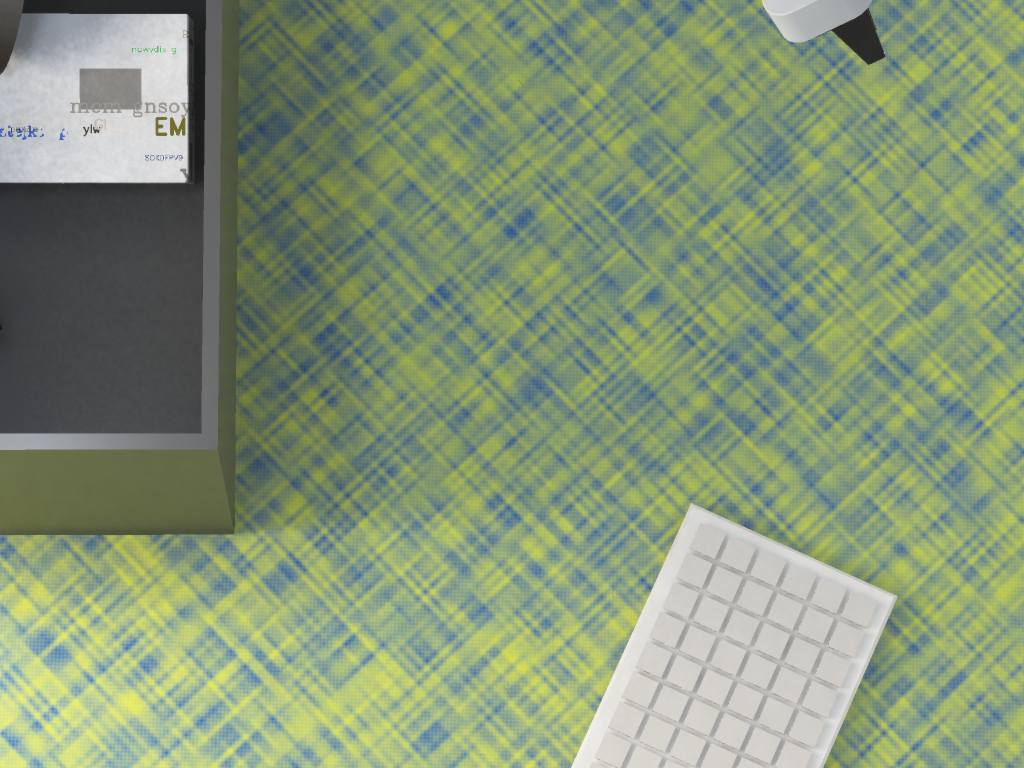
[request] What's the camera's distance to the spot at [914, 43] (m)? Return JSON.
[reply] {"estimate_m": 2.14}
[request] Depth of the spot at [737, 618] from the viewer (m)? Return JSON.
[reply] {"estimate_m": 2.04}
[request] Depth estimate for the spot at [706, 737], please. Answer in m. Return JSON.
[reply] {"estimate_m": 2.02}
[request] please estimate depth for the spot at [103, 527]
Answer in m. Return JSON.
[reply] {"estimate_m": 2.03}
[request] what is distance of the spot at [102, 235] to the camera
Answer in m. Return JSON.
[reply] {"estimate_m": 2.09}
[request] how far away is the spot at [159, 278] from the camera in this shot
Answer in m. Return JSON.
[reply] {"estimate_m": 2.09}
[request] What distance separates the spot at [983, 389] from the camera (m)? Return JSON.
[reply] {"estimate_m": 2.09}
